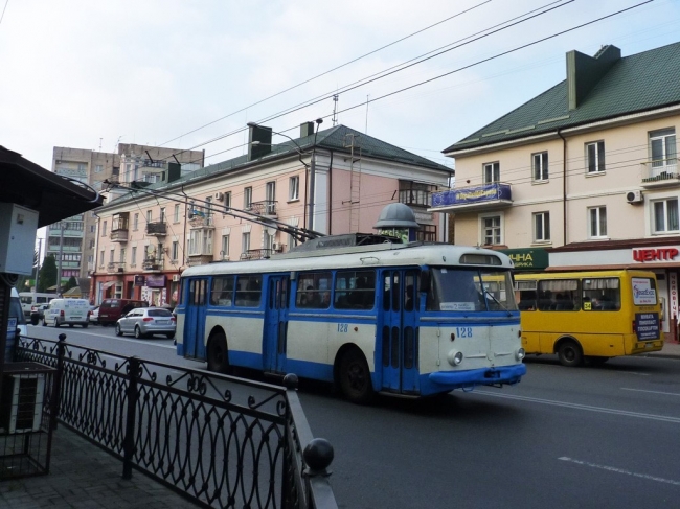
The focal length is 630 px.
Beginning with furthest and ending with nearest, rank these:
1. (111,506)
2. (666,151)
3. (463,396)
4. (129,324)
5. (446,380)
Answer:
(129,324), (666,151), (463,396), (446,380), (111,506)

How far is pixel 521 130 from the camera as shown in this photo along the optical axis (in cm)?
3144

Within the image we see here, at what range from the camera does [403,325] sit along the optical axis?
10.2 metres

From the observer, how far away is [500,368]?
10211 mm

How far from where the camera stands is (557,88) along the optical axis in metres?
34.0

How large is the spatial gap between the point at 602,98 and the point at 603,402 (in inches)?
889

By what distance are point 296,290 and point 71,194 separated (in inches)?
292

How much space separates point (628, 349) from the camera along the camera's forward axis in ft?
57.6

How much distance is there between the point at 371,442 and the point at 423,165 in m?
35.8

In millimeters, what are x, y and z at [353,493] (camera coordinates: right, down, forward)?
(125, 2286, 6051)

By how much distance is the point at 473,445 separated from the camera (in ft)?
26.0

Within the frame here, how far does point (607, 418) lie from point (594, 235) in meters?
20.3

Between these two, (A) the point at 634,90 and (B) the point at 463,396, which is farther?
(A) the point at 634,90

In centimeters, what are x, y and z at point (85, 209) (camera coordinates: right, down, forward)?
(-262, -46, 653)

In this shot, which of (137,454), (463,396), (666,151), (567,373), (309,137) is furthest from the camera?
(309,137)

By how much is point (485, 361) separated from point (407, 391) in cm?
135

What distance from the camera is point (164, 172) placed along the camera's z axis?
60.6 meters

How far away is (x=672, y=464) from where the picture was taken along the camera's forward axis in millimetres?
6969

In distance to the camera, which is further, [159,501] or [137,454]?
[137,454]

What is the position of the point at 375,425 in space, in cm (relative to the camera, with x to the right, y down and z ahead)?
(51, 248, 916)

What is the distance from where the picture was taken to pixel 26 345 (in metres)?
9.46

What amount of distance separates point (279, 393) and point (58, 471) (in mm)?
3129
